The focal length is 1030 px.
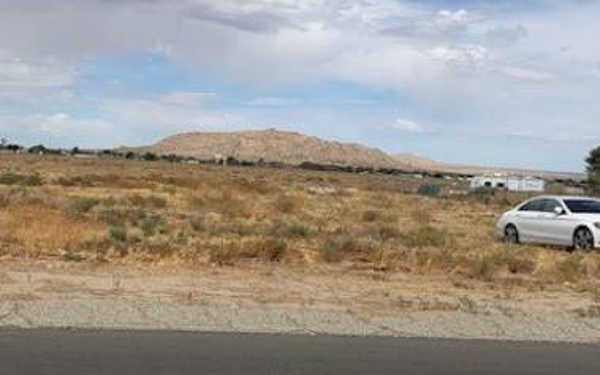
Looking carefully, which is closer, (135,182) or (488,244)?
(488,244)

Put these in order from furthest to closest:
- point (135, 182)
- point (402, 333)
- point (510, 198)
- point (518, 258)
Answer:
point (510, 198) → point (135, 182) → point (518, 258) → point (402, 333)

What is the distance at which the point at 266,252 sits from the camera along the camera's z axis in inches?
743

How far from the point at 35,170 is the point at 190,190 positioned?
22176 millimetres

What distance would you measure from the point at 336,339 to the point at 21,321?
3.29 metres

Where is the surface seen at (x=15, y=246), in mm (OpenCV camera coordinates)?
(-5037, 1036, 18052)

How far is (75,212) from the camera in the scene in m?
27.6

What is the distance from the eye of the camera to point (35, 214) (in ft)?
81.8

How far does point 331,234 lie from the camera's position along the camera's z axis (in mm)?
24192

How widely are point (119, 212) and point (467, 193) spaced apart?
52856 millimetres

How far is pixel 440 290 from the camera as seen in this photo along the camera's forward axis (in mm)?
15481

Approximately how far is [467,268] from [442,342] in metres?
7.71

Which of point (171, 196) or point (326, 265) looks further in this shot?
point (171, 196)

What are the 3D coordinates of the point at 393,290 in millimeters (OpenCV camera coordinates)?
(1369, 1511, 15121)

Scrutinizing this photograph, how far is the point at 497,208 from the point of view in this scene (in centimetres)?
5531

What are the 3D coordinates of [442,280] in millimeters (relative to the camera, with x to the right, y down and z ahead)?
(2320, 1522, 16805)

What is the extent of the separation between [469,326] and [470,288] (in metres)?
3.97

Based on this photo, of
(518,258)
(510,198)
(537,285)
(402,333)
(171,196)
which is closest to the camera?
(402,333)

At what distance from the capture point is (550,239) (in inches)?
980

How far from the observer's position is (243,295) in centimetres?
1369

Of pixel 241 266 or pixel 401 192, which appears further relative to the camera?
pixel 401 192

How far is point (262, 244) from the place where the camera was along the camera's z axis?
19.3 m

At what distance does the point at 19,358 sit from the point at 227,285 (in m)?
6.08
